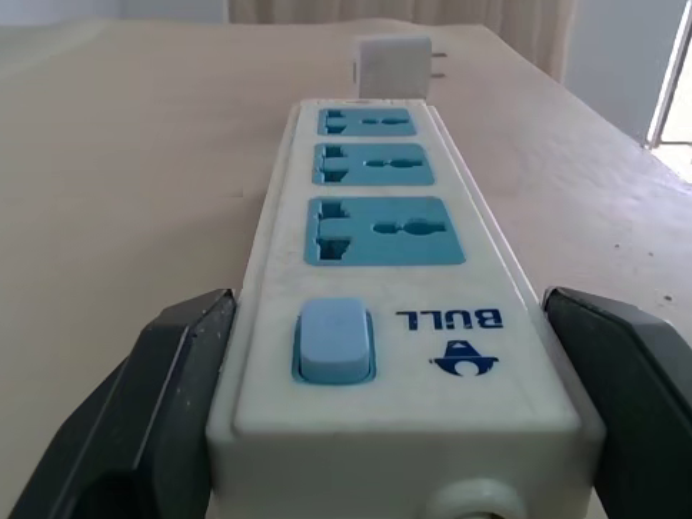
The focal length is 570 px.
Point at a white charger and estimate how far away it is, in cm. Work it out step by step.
Position in the image: (392, 66)
Edges: (355, 67), (431, 67)
Span in pixels = 431 - 355 = 76 px
Physical span ≈ 4.0 cm
Depth = focal length · physical span / span in pixels = 570 · 4.0 / 76 = 30.0 cm
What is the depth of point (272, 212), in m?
0.140
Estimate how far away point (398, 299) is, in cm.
10.2
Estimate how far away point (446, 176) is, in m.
0.155
